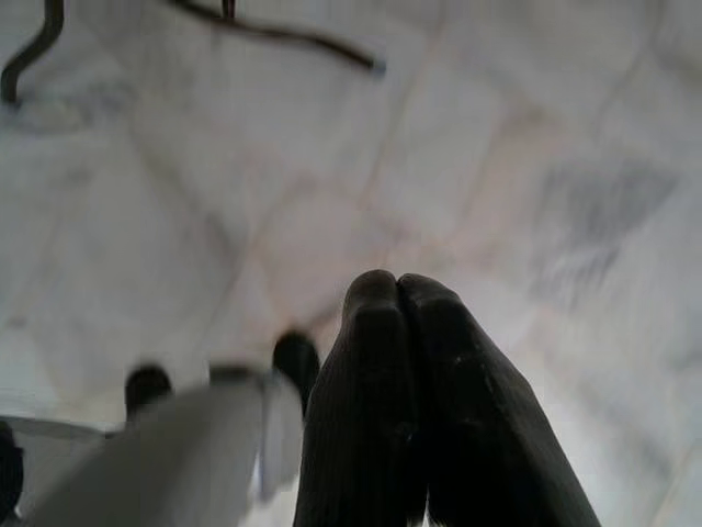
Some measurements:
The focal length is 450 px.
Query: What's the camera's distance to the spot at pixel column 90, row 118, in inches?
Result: Roughly 31.6 in from the viewpoint.
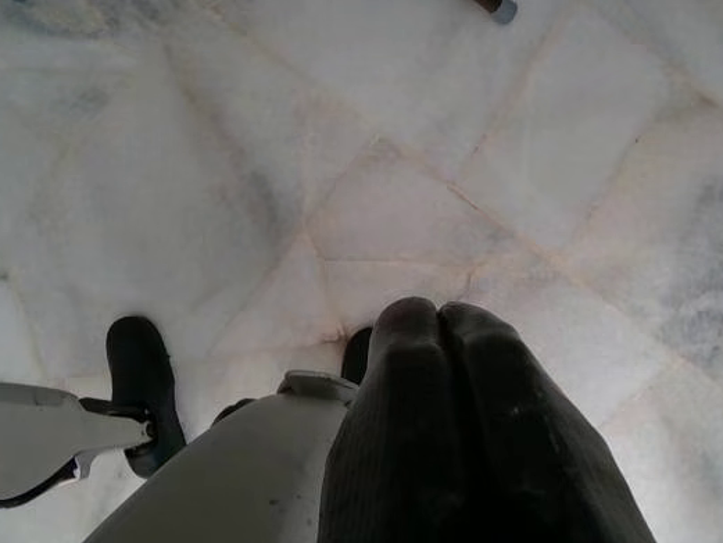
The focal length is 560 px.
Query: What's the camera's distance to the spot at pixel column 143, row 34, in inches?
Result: Roughly 28.5 in from the viewpoint.
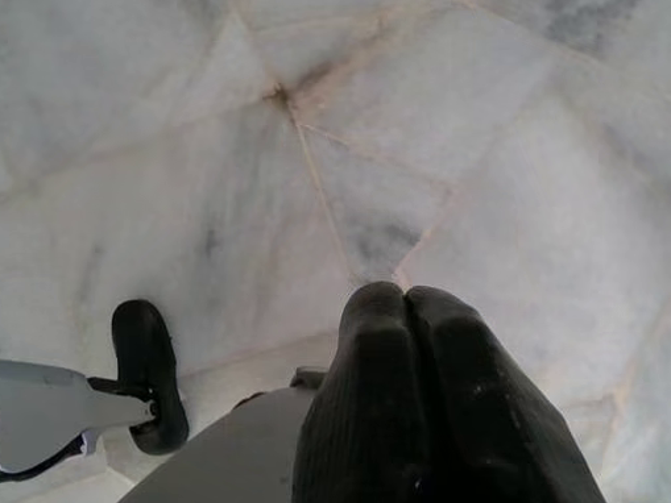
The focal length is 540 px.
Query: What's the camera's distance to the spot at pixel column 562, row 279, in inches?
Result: Roughly 25.2 in from the viewpoint.
